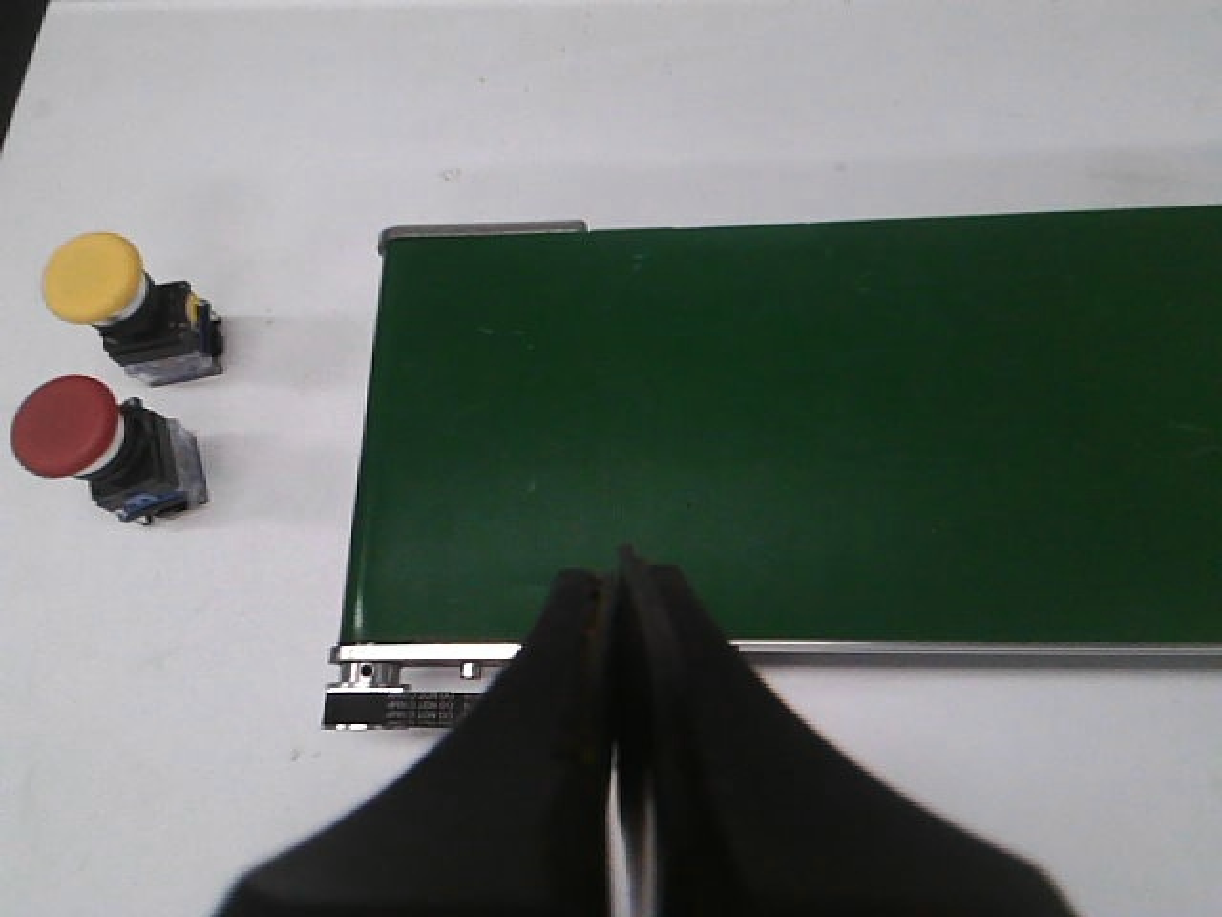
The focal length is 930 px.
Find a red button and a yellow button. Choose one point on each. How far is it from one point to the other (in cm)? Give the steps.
Red button: at (65, 425), depth ≈ 33.0 cm
Yellow button: at (96, 272), depth ≈ 35.1 cm
Difference in the image plane ≈ 5.7 cm
Depth difference = 35.1 - 33.0 = 2.1 cm
Straight-line distance = sqrt(difference in the image plane^2 + depth difference^2) = sqrt(5.7^2 + 2.1^2) = 6.1 cm
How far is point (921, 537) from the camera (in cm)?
29.8
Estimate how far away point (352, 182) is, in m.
0.445
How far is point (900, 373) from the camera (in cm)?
31.7
